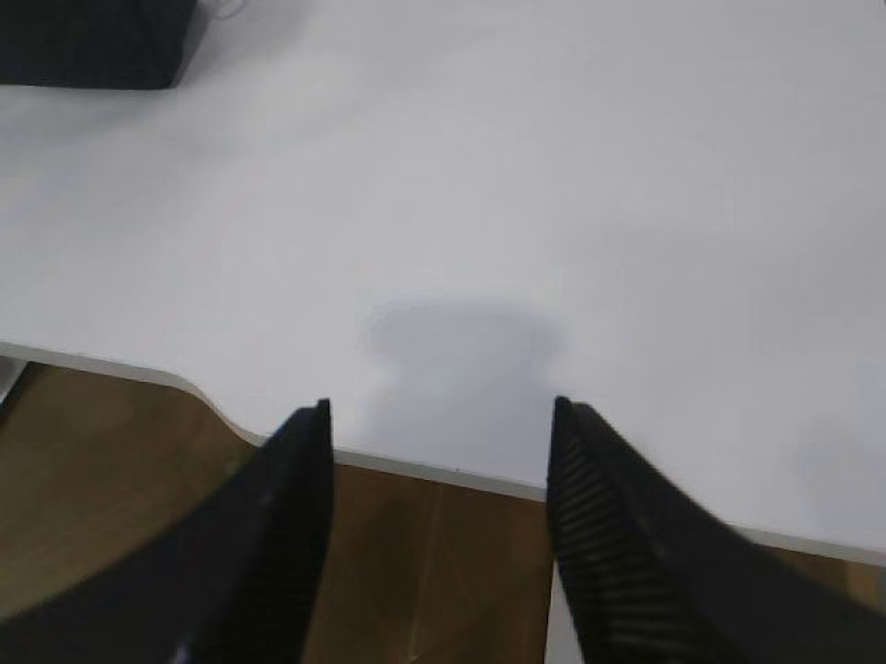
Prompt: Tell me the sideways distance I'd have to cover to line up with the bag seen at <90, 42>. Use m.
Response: 0.221 metres to the left

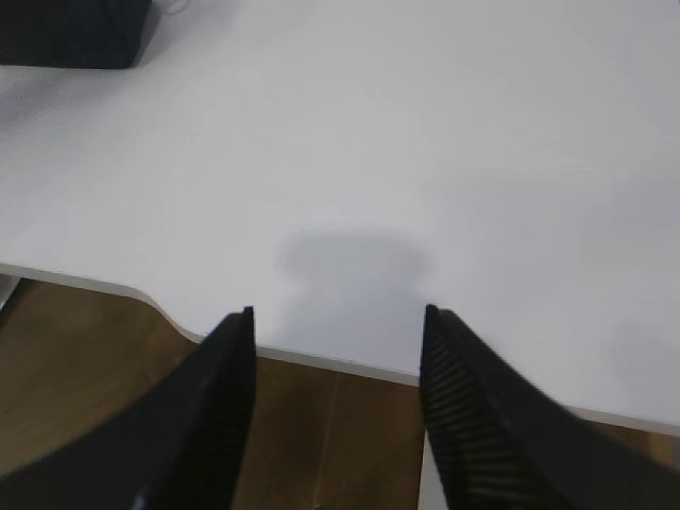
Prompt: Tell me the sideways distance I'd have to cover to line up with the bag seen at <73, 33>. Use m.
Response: 0.218 metres to the left

